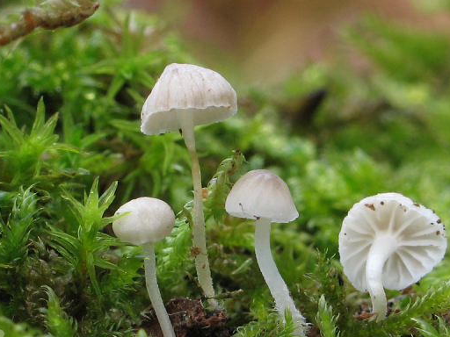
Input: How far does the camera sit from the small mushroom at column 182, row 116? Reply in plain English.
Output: The depth of the small mushroom at column 182, row 116 is 7.3 centimetres.
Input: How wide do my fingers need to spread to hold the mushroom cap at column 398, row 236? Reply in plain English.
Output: The mushroom cap at column 398, row 236 measures 1.1 centimetres across.
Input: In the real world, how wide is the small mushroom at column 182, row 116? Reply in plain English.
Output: The real width of the small mushroom at column 182, row 116 is roughly 0.9 centimetres.
